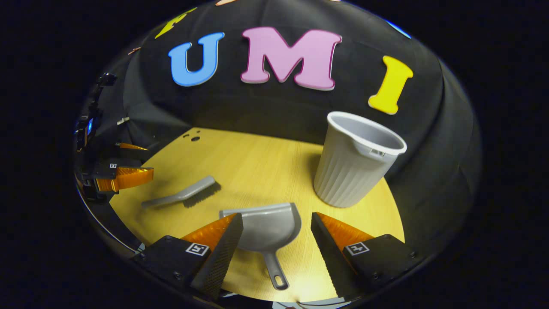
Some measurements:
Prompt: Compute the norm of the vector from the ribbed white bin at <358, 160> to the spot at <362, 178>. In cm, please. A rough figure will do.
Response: It comes to 6 cm.

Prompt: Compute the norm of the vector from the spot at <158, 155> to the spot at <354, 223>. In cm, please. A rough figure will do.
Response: It comes to 90 cm.

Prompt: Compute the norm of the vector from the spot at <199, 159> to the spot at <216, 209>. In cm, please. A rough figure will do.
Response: It comes to 29 cm.

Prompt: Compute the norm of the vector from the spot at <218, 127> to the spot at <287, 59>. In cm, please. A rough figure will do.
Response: It comes to 49 cm.

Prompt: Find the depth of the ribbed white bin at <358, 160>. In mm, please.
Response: Maybe 228 mm.

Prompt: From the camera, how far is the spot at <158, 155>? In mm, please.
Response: Roughly 519 mm.

